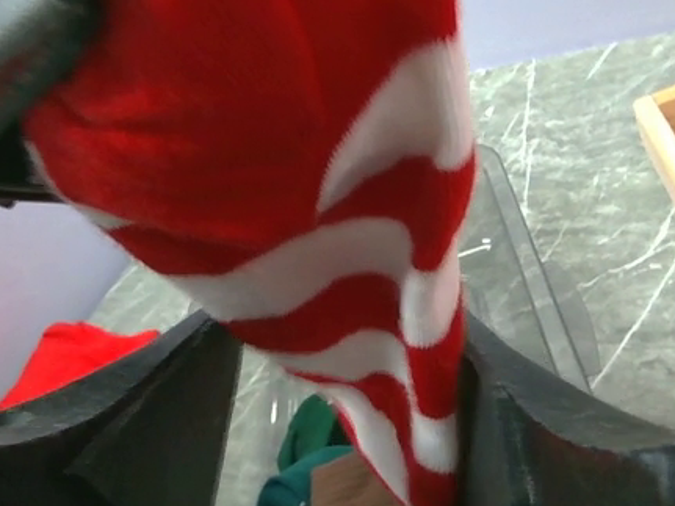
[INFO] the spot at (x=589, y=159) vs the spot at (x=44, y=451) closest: The spot at (x=44, y=451).
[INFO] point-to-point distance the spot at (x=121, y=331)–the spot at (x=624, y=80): 65.5 centimeters.
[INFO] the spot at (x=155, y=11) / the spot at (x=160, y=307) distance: 74.8 centimeters.
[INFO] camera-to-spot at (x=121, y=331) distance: 78.9 centimeters.
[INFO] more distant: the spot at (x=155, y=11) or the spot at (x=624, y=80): The spot at (x=624, y=80).
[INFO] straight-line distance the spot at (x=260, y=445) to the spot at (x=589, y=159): 39.9 centimeters.
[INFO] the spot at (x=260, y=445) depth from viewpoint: 54.4 centimeters.
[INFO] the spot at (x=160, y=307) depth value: 78.0 centimeters.
